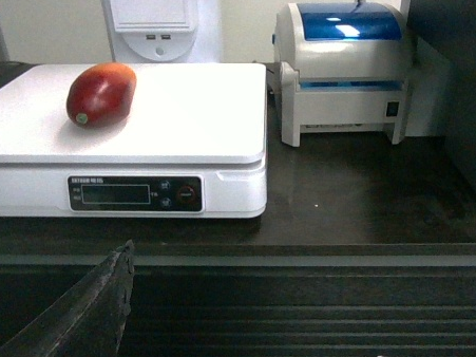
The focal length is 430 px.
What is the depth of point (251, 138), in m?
0.427
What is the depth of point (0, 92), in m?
0.545
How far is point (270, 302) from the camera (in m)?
0.456
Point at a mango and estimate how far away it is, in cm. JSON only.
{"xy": [99, 93], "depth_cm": 41.7}
